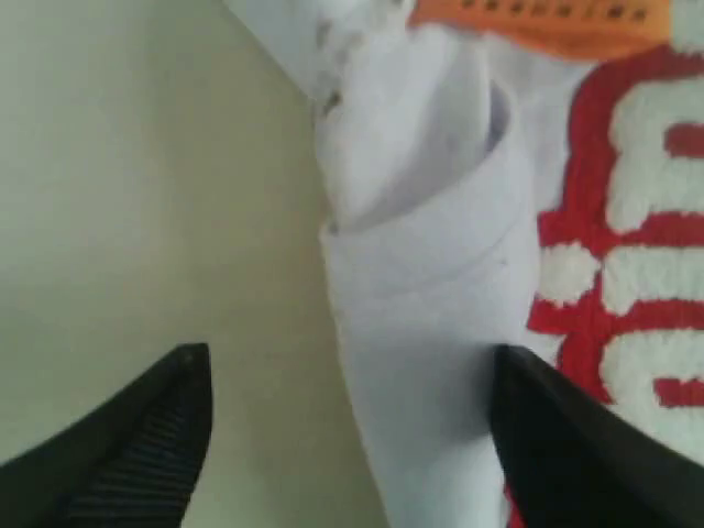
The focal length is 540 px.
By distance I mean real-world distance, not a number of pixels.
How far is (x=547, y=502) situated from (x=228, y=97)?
135 mm

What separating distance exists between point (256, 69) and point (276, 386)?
10.5 cm

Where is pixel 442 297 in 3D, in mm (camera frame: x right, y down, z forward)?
(20, 12, 116)

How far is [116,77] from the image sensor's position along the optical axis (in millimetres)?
171

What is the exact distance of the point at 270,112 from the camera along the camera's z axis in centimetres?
16.6

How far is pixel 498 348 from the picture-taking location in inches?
4.62

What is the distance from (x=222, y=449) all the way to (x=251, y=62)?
13.5cm

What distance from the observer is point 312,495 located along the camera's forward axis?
19.9 cm

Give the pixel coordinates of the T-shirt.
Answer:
(430, 286)

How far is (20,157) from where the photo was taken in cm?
18.0

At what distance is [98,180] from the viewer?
0.588 ft

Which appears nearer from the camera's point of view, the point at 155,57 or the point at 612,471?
the point at 612,471

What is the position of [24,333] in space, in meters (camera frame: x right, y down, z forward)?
(-0.116, 0.034, 0.195)

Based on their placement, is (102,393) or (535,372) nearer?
(535,372)

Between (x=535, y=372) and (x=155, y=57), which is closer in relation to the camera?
(x=535, y=372)

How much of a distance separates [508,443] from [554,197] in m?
0.070

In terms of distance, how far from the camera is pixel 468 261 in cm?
11.5

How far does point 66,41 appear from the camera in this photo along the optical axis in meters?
0.170
